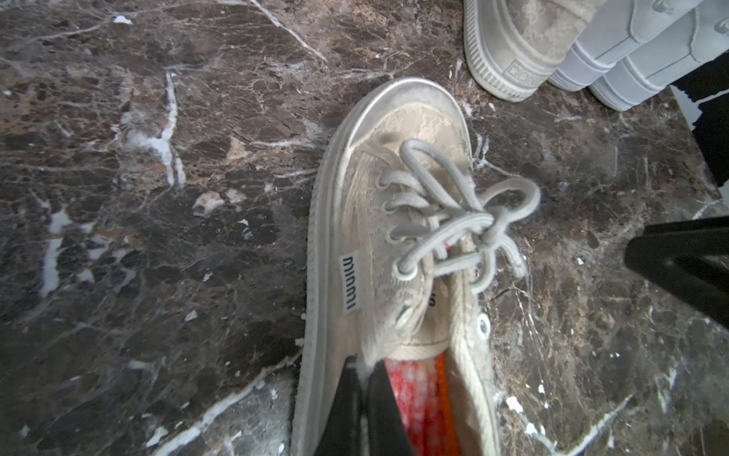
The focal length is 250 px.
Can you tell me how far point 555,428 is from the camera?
0.617 ft

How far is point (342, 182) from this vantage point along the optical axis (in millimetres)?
122

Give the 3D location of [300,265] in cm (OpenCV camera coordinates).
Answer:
(-3.6, 2.6, 15.9)

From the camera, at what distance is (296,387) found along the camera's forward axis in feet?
0.470

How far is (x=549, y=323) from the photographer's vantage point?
0.685 feet

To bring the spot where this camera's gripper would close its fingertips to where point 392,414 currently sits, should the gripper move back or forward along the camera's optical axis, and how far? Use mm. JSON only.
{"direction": "back", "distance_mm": 28}

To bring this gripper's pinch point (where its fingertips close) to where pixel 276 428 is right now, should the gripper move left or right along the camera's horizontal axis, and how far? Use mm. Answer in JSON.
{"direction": "left", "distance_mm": 44}

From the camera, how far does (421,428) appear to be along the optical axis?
0.087 m

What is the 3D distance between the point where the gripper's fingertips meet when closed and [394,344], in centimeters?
2.3

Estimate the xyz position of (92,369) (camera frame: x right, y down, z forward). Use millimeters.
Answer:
(-124, 65, 119)

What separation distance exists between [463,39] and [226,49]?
21.8cm

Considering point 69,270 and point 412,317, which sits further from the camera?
point 69,270

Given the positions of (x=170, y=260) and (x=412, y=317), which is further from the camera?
(x=170, y=260)

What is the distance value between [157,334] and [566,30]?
0.329 m

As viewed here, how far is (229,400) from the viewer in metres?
0.133

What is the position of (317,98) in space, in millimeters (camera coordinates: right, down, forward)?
(-30, -84, 189)

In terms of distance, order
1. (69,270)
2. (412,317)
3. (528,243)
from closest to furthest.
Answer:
(412,317) < (69,270) < (528,243)

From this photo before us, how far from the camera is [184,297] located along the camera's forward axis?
13.7 centimetres

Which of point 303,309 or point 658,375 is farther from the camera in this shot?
point 658,375

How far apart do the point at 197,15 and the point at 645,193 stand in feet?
1.527

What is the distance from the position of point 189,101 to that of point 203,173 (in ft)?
0.151

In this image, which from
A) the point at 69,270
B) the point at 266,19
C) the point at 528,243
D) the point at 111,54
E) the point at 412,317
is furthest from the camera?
the point at 528,243

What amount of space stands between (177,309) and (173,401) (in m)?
0.041

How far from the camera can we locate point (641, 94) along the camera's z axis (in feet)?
0.918

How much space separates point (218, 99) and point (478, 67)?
0.221 metres

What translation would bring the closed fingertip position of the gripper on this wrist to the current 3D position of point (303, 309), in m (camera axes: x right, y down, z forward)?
(-0.033, -0.001, 0.058)

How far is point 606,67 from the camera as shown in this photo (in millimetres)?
254
